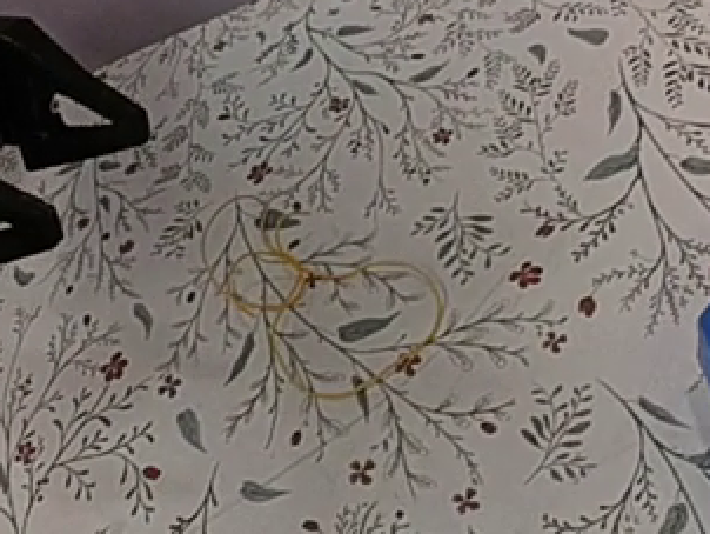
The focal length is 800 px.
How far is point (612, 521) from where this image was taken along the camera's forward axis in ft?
1.07

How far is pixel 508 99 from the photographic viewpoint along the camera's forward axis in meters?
0.51

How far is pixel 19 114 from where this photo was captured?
315mm

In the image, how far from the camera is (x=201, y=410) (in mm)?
434

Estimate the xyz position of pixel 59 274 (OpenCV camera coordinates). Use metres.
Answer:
(-0.209, 0.006, 0.542)

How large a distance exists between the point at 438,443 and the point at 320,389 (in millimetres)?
73

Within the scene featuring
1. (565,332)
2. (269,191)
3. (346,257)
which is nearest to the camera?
(565,332)

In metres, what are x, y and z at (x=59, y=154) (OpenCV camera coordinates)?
(-0.124, -0.046, 0.319)

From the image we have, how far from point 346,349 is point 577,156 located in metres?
0.18

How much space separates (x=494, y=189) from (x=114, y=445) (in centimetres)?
26.7

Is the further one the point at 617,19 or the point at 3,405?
the point at 617,19

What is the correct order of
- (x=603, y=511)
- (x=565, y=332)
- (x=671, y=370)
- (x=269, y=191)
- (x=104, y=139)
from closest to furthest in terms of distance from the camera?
(x=104, y=139)
(x=603, y=511)
(x=671, y=370)
(x=565, y=332)
(x=269, y=191)

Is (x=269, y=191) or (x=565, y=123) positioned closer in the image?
(x=565, y=123)

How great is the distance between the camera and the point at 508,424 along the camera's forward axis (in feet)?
1.22

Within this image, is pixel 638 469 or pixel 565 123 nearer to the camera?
pixel 638 469

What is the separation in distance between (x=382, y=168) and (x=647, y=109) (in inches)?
6.78

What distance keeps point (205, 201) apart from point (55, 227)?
28.5 centimetres

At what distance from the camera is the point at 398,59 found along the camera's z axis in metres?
0.57

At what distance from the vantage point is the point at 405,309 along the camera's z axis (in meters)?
0.43

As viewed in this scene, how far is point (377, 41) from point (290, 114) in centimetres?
9.2

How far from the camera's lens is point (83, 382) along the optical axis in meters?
0.47

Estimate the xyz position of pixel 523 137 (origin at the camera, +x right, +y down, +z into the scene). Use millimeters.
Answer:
(104, -80, 485)

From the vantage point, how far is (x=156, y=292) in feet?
1.64
